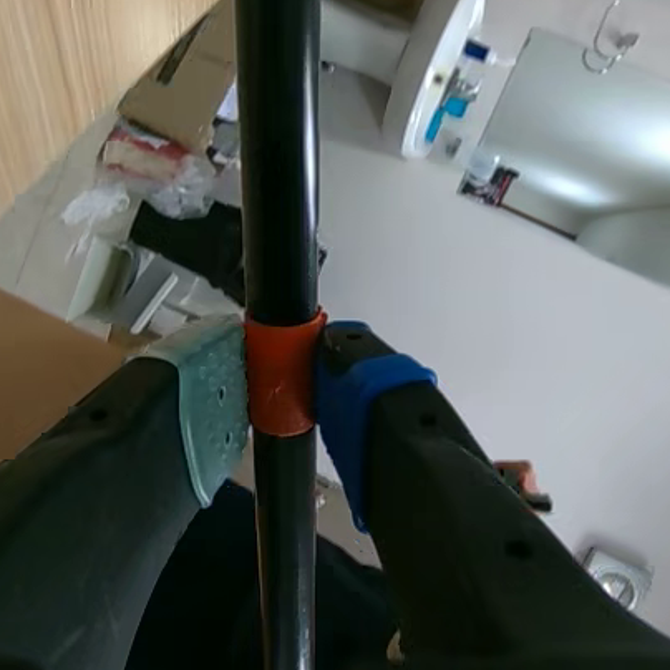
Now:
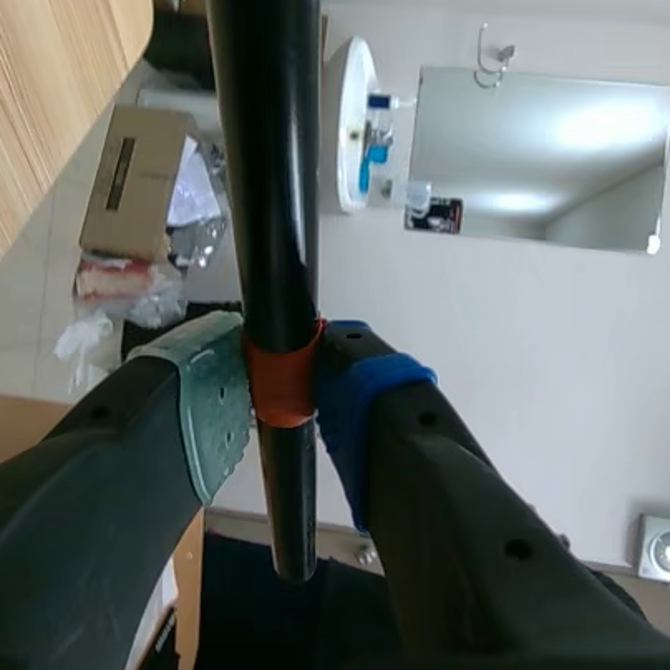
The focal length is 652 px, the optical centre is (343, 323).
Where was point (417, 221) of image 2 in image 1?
[469, 187]
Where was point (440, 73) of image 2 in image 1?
[549, 41]
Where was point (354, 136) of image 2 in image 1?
[437, 80]
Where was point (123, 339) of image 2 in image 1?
[136, 219]
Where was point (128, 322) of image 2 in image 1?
[146, 204]
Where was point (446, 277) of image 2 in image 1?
[483, 256]
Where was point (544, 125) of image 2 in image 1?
[635, 125]
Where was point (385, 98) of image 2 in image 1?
[483, 49]
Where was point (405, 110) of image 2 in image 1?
[500, 69]
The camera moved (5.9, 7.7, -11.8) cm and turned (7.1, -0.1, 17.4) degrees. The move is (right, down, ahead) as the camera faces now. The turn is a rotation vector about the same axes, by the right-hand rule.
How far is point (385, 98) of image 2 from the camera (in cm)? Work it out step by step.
Same point in image 1: (483, 49)
Lens distortion: small
Without the rotation = (483, 49) rotated by (-7.1, 0.1, -17.4) degrees = (405, 111)
Shift in x = 405 − 385 = 20 px
Pixels from centre = 405 − 343 = 62 px
Depth = (focal length × move right − pixels from centre × move ahead) ÷ shift = (652 × 5.9 − 62 × (-11.8)) ÷ 20 = (3846.8 − (-731.6)) ÷ 20 = 4578.4 ÷ 20 = 228.9 cm
